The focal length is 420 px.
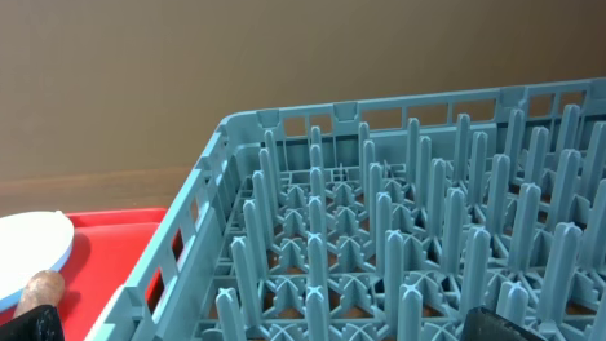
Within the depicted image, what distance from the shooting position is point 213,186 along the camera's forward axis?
1.383 feet

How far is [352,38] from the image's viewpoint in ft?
1.855

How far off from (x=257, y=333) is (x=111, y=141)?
0.443 m

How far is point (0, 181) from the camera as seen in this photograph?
65.9 centimetres

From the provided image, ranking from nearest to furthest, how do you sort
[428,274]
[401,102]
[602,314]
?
[602,314], [428,274], [401,102]

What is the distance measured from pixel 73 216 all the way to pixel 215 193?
21.5 centimetres

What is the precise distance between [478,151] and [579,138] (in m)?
0.142

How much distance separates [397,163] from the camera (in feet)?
1.758

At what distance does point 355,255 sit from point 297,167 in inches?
7.66

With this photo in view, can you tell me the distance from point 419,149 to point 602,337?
0.259 meters

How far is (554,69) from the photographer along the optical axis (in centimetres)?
58.3

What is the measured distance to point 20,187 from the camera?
63.1 centimetres

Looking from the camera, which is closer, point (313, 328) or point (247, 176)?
point (313, 328)

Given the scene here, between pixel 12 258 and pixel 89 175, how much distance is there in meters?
0.229

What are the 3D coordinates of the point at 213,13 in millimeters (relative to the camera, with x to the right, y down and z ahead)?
(-119, -209, 550)

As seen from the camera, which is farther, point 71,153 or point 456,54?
point 71,153

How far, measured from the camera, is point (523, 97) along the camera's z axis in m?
0.505

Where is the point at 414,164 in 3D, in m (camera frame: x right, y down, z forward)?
(0.127, -0.007, 0.501)

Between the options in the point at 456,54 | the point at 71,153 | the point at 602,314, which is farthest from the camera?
the point at 71,153

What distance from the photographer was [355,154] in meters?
0.542

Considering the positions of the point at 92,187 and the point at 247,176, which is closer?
the point at 247,176

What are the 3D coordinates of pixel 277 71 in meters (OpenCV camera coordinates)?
(-0.037, -0.137, 0.584)

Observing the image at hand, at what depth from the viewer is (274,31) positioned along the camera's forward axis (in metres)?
0.561
